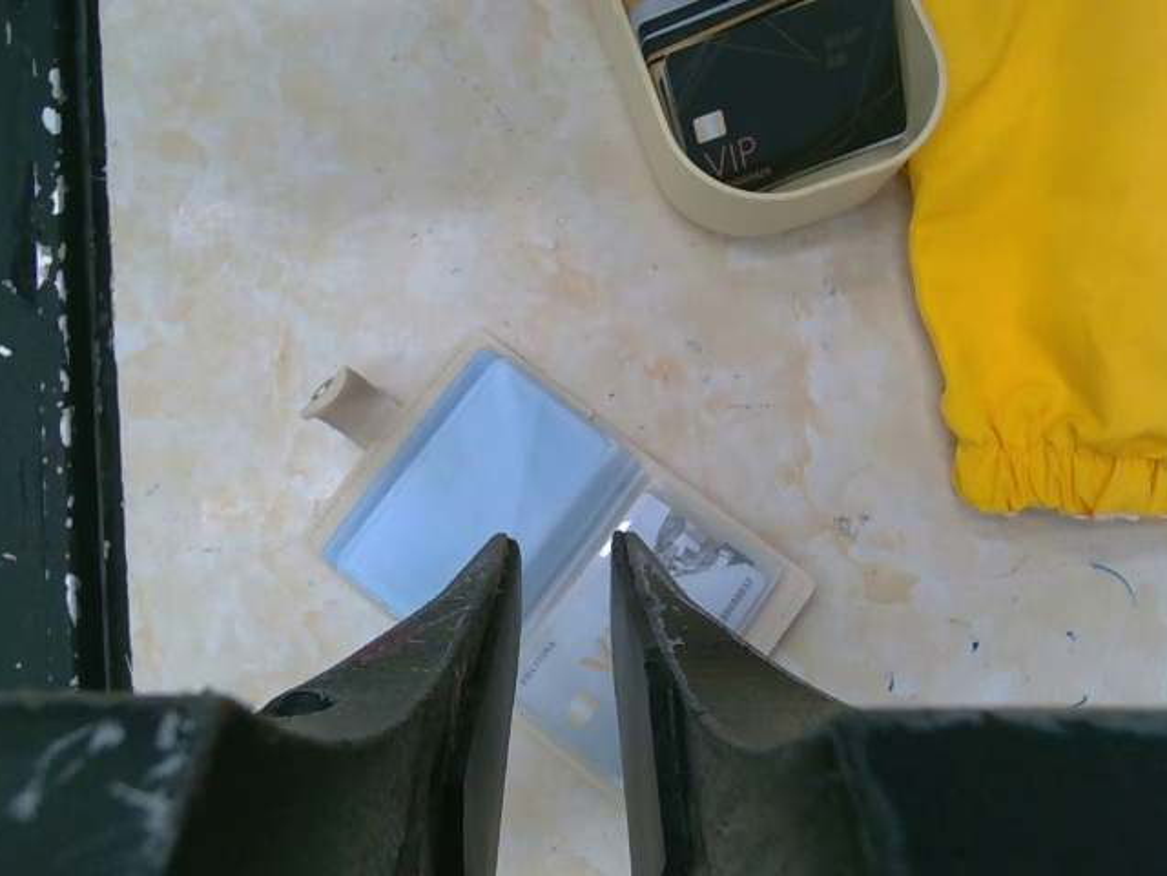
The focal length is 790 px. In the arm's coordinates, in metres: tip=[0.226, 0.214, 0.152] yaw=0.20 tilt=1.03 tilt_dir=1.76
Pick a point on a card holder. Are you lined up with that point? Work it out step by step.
Card holder: pixel (487, 466)
Spot straight below the gripper: (562, 562)
Gap right in the image ≈ -0.028 m
Gap up in the image ≈ 0.034 m
Image right, in the arm's axes = (cos(yaw), sin(yaw)) = (cos(0.20), sin(0.20)) = (0.980, 0.199)
Image up, in the arm's axes = (-sin(yaw), cos(yaw)) = (-0.199, 0.980)
Move = gap right * image right + gap up * image up = -0.028 * (0.980, 0.199) + 0.034 * (-0.199, 0.980) = (-0.034, 0.028) m
Target = tip + move = (0.226, 0.214) + (-0.034, 0.028) = (0.192, 0.242) m
Length of the move = sqrt((-0.034)^2 + 0.028^2) = 0.044 m
Lined up (within 0.02 m)? 0.044 >= 0.02, so no
